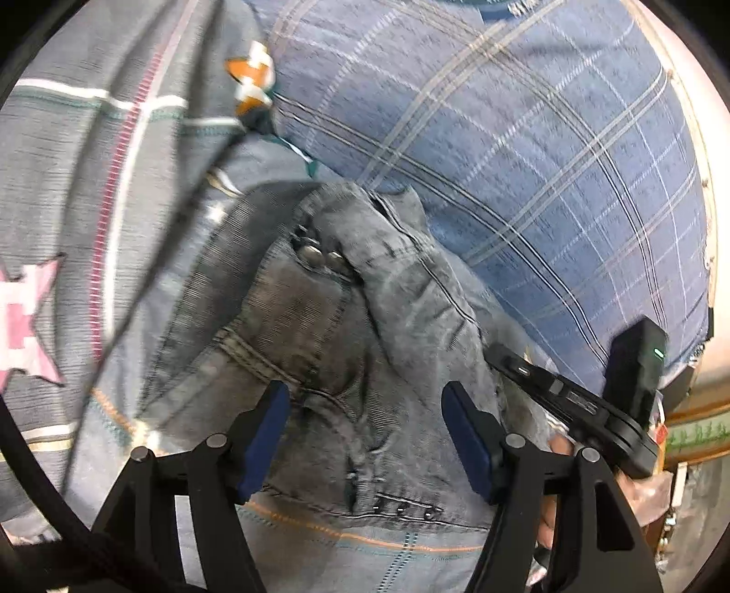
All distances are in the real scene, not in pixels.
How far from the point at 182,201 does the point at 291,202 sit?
0.091 metres

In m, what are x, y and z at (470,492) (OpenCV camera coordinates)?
(0.109, 0.183, 0.228)

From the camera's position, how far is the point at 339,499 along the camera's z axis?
0.496ft

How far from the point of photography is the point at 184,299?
0.167 metres

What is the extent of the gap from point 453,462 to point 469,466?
0.181 m

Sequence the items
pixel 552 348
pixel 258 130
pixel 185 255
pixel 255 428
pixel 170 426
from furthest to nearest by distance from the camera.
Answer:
pixel 552 348 > pixel 258 130 > pixel 185 255 > pixel 170 426 > pixel 255 428

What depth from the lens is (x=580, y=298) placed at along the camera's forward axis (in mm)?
329

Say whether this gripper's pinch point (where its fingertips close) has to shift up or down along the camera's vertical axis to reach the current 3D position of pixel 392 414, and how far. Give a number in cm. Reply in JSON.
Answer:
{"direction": "down", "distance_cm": 3.9}

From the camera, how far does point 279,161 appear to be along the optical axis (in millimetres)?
240

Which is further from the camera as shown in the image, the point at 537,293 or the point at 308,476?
the point at 537,293

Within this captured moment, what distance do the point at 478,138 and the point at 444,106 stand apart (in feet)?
0.152

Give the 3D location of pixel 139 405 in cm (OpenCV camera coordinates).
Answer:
(-14.4, 6.0, 13.0)

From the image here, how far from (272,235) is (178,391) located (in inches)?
5.23

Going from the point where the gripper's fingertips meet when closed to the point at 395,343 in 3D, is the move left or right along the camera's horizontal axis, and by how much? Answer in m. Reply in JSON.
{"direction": "right", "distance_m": 0.025}

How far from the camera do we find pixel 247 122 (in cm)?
21.5

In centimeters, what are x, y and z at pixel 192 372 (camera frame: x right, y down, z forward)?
(-10.9, 3.8, 15.1)

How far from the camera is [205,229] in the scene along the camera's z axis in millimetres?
187

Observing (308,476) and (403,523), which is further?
(403,523)

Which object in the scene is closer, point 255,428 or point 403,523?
point 255,428

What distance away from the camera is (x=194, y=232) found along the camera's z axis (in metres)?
0.181

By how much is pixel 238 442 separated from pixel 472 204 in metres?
0.298

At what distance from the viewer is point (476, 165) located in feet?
0.783

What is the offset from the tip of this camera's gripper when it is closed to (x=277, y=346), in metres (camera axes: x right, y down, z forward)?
(-0.056, -0.013, 0.046)

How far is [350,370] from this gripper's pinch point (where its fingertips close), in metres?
0.060

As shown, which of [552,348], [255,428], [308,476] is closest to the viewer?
[255,428]

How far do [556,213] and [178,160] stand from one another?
366mm

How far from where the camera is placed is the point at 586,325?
14.29 inches
